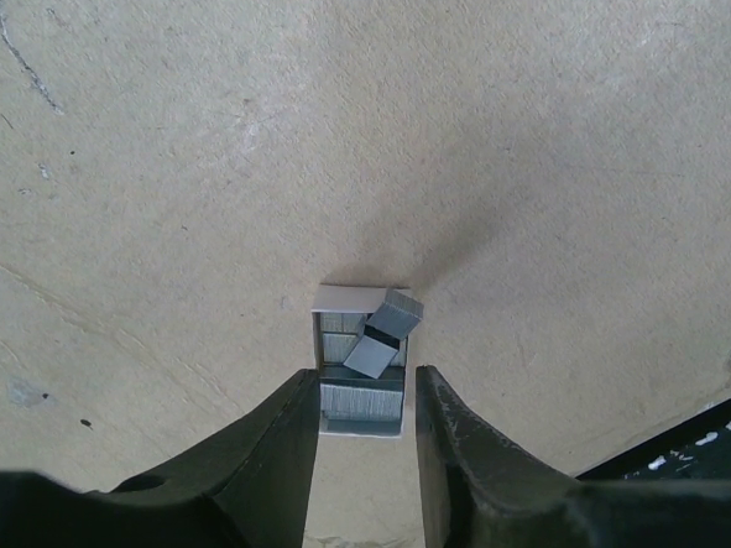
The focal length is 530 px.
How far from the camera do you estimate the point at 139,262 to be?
0.168 m

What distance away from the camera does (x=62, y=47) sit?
0.444 feet

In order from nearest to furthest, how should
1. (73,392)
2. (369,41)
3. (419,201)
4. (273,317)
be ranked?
(369,41), (419,201), (273,317), (73,392)

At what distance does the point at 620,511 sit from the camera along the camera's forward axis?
31 millimetres

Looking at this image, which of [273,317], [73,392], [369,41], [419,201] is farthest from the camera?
[73,392]

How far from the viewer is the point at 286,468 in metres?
0.095

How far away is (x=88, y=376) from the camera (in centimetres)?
19.8

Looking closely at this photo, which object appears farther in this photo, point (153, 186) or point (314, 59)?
point (153, 186)

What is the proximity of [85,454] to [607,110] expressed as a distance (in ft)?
0.755

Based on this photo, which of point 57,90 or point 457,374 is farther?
point 457,374

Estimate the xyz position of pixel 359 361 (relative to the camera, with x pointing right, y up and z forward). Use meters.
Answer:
(-0.002, -0.027, 0.165)

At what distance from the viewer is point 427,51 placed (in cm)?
12.8

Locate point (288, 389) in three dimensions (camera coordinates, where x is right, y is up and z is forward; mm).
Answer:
(-17, -26, 122)

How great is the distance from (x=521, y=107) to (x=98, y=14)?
105 millimetres

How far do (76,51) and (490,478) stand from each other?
137 millimetres

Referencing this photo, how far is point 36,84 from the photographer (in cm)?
14.1

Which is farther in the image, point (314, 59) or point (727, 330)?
point (727, 330)

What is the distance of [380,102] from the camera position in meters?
0.136

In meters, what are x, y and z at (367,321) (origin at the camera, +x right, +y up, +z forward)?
(0.001, -0.014, 0.156)

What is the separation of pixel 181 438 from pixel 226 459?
5.71 inches

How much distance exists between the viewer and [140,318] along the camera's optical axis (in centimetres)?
18.1

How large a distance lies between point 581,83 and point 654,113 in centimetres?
2.1

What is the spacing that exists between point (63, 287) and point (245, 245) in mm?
64
